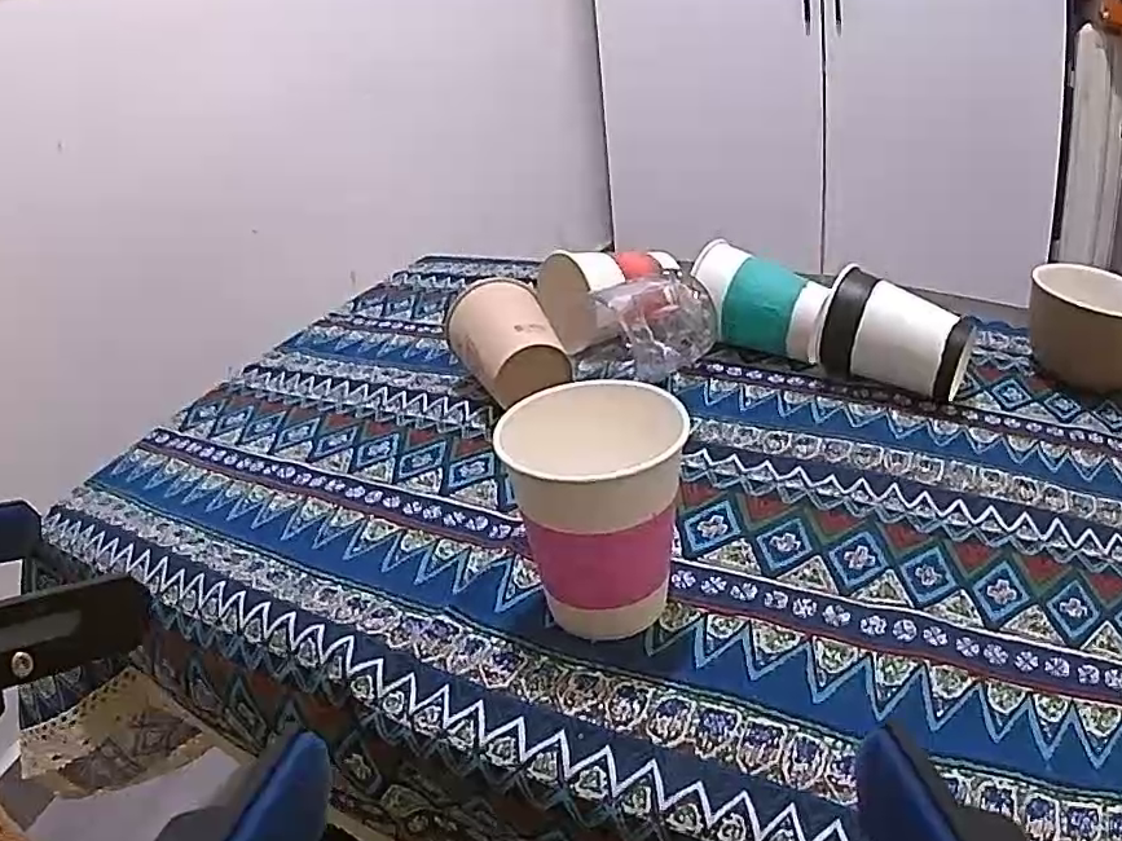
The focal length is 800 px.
**Explaining to a person looking back at the camera: is the brown mug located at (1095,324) on their left or right relative to the pink-banded paper cup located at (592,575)?**
left

**If I put my fingers on the right side of the brown mug, from the camera's view, are they between the brown mug and the pink-banded paper cup?**
no

**If pixel rows were numbered from the bottom of the photo upward, which of the pink-banded paper cup or the brown mug would sit on a higher-numbered row?**
the brown mug

